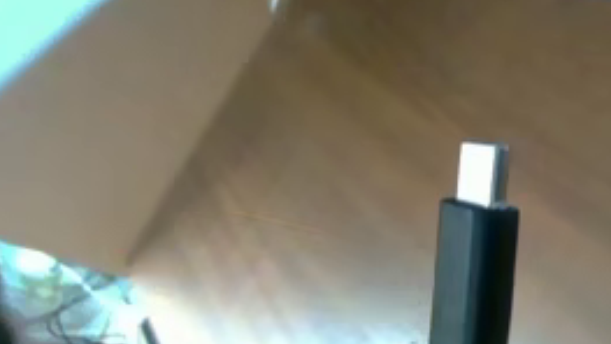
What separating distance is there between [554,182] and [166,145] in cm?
56.1

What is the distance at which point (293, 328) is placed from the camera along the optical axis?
2.303 feet

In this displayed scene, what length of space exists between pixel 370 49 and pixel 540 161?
0.280 metres

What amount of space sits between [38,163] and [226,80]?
22.9cm

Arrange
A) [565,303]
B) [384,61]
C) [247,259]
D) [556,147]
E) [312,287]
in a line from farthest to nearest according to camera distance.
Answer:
[247,259]
[384,61]
[312,287]
[556,147]
[565,303]

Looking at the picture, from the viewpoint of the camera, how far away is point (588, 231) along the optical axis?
48.8 centimetres

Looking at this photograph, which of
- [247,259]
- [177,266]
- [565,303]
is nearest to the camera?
[565,303]

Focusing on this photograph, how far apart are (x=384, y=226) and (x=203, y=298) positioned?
27.1 cm

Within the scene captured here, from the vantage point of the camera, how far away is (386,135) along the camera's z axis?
0.701 metres

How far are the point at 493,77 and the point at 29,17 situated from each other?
1.319ft

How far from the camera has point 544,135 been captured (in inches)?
21.69

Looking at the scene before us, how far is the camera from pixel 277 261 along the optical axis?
0.763 m

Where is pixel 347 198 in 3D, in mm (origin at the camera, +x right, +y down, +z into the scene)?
(42, 25, 713)

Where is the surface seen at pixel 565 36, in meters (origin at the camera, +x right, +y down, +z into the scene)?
(0.206, -0.109, 0.572)

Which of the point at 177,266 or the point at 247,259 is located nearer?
the point at 247,259

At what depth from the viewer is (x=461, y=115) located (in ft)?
2.080

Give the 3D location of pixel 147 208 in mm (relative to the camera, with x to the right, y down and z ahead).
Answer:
(-188, 45, 998)

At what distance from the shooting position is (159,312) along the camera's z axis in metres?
0.906

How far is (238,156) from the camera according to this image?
90.4 centimetres

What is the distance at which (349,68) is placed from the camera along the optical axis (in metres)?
0.794

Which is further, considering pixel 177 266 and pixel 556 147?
pixel 177 266

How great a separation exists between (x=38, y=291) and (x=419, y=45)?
7.332 ft
